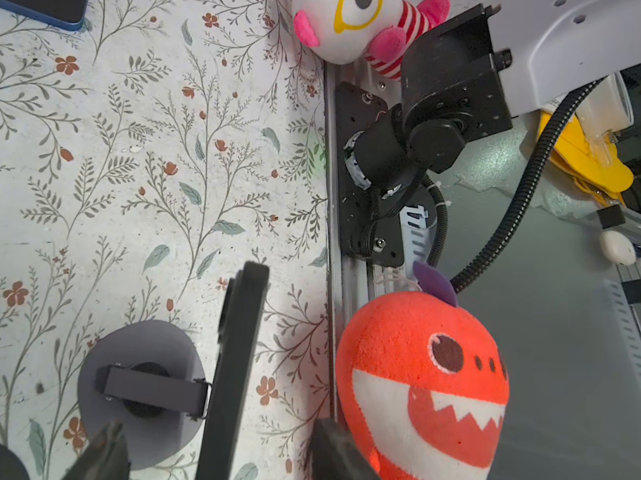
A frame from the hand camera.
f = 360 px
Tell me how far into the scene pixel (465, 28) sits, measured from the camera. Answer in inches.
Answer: 11.9 in.
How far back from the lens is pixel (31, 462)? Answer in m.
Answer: 0.173 m.
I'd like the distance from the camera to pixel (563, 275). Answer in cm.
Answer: 58.1 cm.
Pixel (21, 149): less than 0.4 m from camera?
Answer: Yes.
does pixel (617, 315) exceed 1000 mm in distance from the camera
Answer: No.
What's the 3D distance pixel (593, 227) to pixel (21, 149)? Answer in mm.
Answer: 766 mm.
